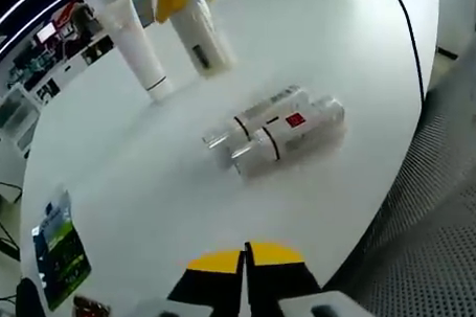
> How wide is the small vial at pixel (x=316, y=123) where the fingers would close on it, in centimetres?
3.7 cm.
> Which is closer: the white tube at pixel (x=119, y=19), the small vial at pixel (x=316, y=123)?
The small vial.
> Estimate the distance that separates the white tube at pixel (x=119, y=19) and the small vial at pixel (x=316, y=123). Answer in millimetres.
293 mm.
